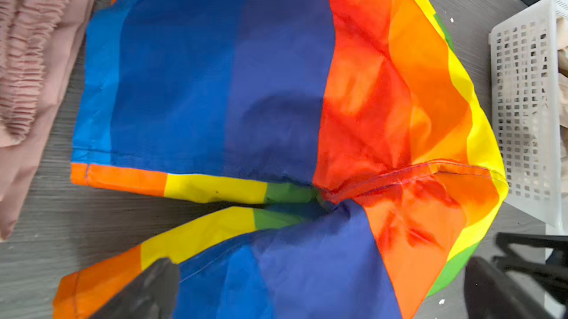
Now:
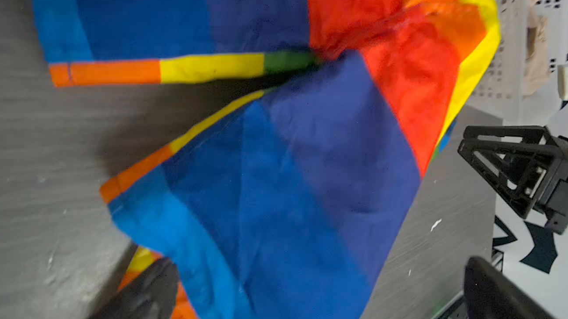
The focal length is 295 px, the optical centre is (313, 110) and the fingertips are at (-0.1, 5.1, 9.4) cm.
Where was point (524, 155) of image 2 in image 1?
[565, 283]
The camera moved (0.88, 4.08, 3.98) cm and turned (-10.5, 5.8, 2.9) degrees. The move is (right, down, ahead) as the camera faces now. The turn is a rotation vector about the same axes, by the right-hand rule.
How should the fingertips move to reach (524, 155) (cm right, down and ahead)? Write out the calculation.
Match in image 1: (565, 283)
Lens distortion: small, but non-square pixels can throw off triangulation
Estimated depth ≈ 26.6 cm
Right of the camera ≈ 19.0 cm
Down from the camera ≈ 3.8 cm
From the fingertips = (right, down, depth) - fingertips = (19.0, 3.8, 26.6) - (-0.1, 5.1, 9.4) = (19.1, -1.3, 17.2) cm
Between the fingers? no
